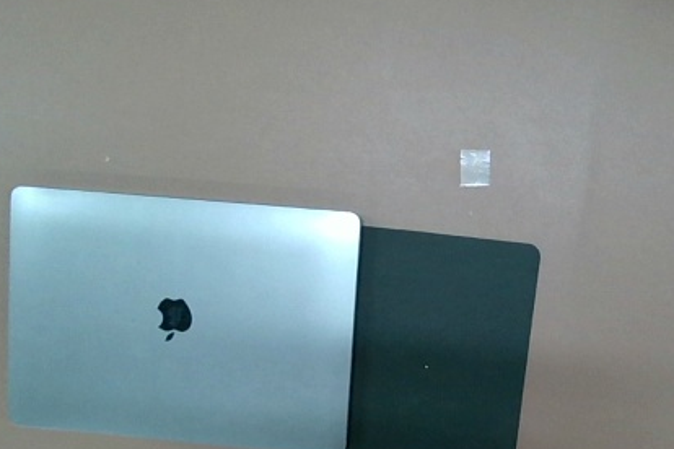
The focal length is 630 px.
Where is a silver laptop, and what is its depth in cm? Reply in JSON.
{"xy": [175, 319], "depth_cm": 53.8}
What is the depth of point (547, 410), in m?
0.539
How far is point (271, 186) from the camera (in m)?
0.532
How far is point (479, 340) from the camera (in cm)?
53.4
